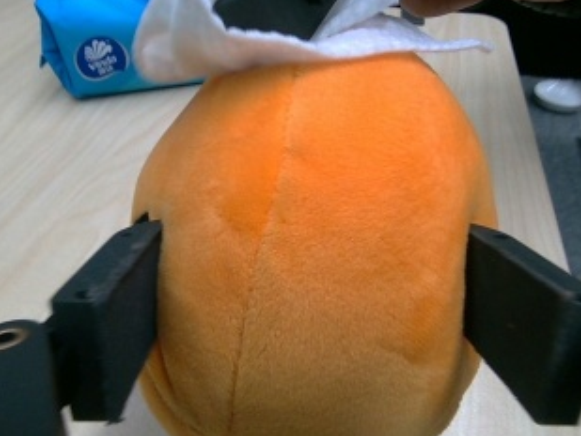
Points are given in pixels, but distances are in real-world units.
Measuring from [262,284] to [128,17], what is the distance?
262mm

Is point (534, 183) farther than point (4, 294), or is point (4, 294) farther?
point (534, 183)

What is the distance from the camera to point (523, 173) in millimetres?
246

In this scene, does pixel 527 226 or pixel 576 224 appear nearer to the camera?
pixel 527 226

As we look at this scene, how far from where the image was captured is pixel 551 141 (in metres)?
1.328

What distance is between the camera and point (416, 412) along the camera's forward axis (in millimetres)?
75

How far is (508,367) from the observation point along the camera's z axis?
0.076m

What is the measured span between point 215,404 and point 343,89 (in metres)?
0.067

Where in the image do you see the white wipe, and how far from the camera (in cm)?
[266, 34], 9.5 cm

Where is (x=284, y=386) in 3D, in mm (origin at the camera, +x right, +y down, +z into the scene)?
(-1, 29, 71)

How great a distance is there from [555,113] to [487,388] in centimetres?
157.4

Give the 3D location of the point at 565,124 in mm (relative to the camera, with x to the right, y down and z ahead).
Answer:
(906, -308, 1386)

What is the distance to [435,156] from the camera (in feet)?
0.269

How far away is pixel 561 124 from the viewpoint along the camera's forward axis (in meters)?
1.387

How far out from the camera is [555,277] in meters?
0.069

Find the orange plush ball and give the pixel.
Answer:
[311,264]

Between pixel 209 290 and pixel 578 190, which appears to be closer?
pixel 209 290

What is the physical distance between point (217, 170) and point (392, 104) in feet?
0.123

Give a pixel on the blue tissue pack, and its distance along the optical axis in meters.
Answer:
(93, 44), 0.267 meters

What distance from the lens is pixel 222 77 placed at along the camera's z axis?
9.2 centimetres
